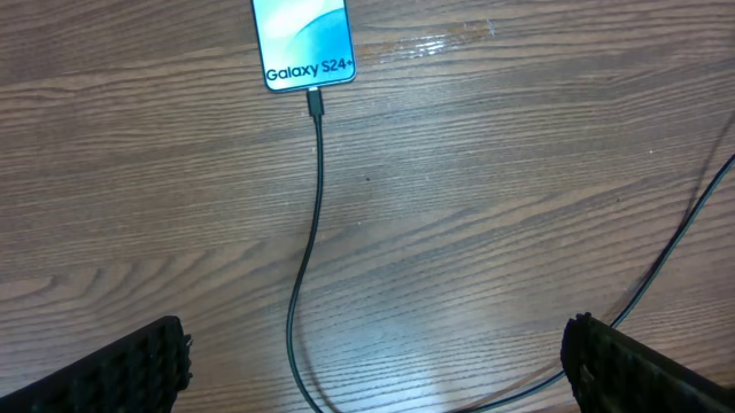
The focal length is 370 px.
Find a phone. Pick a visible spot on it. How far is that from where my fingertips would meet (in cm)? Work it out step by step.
Where the fingertips would meet: pixel (364, 339), depth ≈ 9.5 cm
Phone: pixel (302, 26), depth ≈ 29.6 cm
Forward = object depth - fingertip depth = 29.6 - 9.5 = 20.1 cm
Right of the fingertips ≈ -5.1 cm
Down from the fingertips ≈ -17.7 cm
Straight-line distance = √(forward² + right² + down²) = √(20.1² + (-5.1)² + (-17.7)²) = 27.3 cm
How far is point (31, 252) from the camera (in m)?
0.32
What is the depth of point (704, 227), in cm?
32.7
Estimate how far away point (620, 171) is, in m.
0.32
